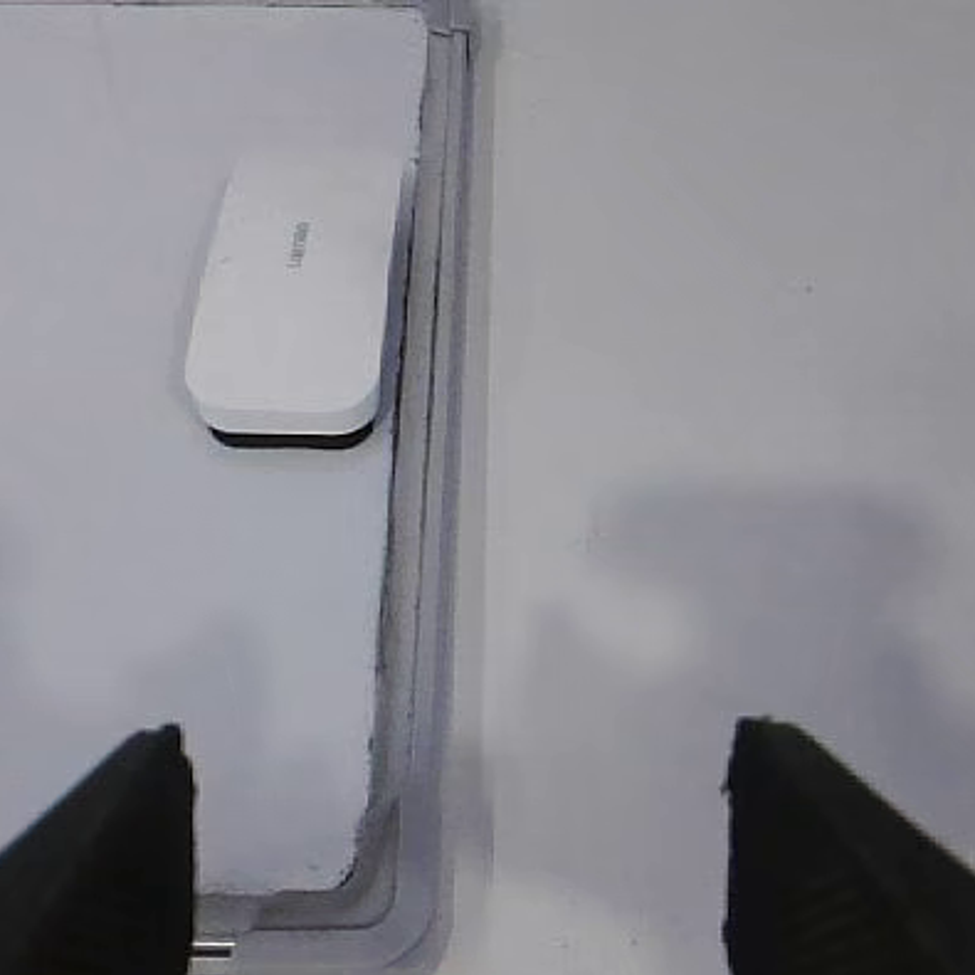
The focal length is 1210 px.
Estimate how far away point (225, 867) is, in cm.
30.4
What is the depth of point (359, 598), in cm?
35.2
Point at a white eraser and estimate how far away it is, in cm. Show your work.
Pixel: (294, 294)
Edge pixels: (199, 283), (388, 304)
Size in the image = √((388 − 199)² + (304 − 283)²) = 190 px
Actual size ≈ 6.2 cm
Depth = focal length × actual size ÷ size in the image = 1210 × 6.2 ÷ 190 = 39.5 cm
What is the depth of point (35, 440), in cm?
39.2
